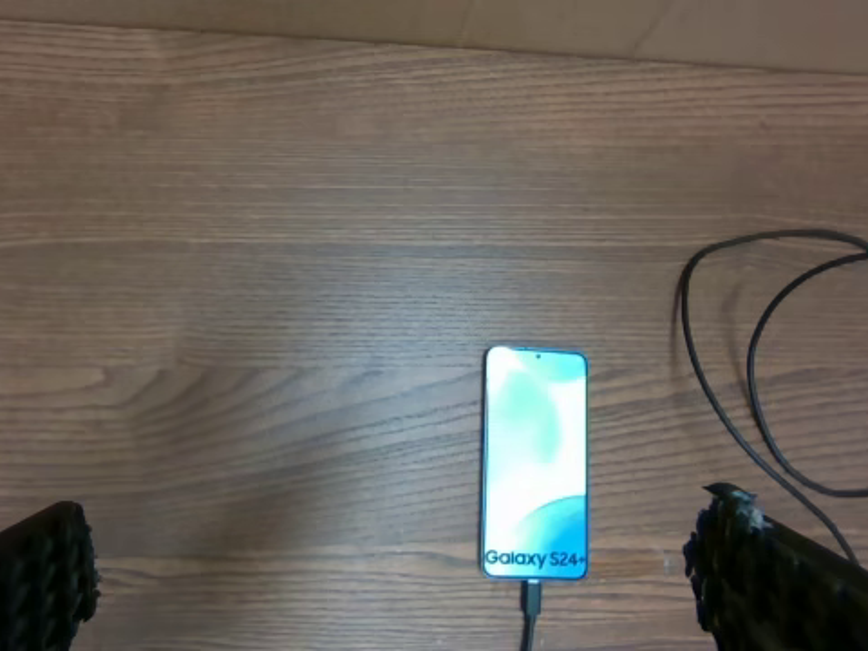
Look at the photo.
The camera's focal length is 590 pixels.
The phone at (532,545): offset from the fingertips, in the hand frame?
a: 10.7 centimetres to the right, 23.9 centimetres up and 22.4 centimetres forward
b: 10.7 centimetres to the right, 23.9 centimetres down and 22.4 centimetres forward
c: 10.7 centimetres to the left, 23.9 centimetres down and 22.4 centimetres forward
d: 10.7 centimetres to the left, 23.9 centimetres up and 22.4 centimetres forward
b
